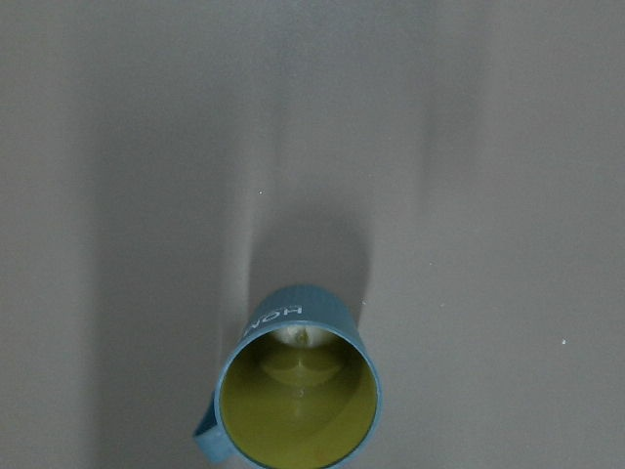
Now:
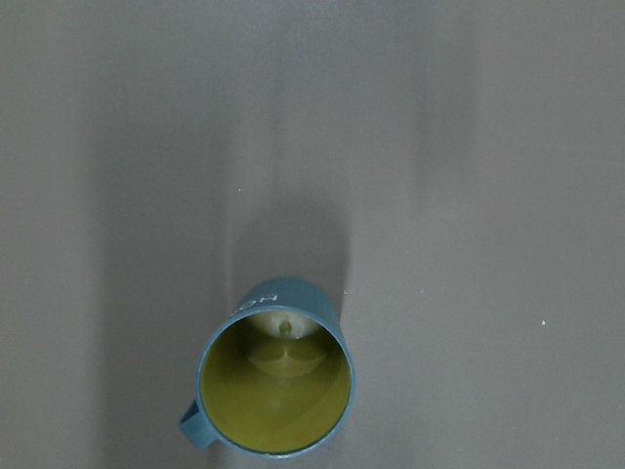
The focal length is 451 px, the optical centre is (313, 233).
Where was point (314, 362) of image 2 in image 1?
[330, 372]
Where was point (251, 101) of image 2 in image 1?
[264, 99]
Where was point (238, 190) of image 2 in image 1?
[251, 193]
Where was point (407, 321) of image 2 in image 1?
[426, 330]
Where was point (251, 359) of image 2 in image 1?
[265, 367]
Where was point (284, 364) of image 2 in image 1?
[299, 374]
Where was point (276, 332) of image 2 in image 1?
[291, 340]
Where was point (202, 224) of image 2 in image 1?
[213, 229]
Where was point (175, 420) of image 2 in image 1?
[184, 432]
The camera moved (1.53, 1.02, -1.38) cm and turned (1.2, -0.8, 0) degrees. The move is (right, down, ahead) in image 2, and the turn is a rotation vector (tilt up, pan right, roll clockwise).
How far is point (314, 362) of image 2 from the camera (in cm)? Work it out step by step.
Match in image 1: (330, 372)
Lens distortion: small
Corrected for the turn = (330, 372) rotated by (-1.2, 0.8, 0) degrees = (336, 383)
Parallax in x = 336 - 314 = 22 px
Pixels from centre = 336 - 313 = 23 px
Depth = (focal length · move right - pixels from centre · move ahead) / parallax = (451 · 1.53 - 23 · (-1.38)) / 22 = (690.03 - (-31.74)) / 22 = 721.77 / 22 = 32.8 cm
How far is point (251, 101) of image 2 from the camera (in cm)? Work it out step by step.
Match in image 1: (264, 99)
Lens distortion: small
Corrected for the turn = (264, 99) rotated by (-1.2, 0.8, 0) degrees = (271, 109)
Parallax in x = 271 - 251 = 20 px
Pixels from centre = 271 - 313 = -42 px
Depth = (focal length · move right - pixels from centre · move ahead) / parallax = (451 · 1.53 - (-42) · (-1.38)) / 20 = (690.03 - 57.96) / 20 = 632.07 / 20 = 31.6 cm
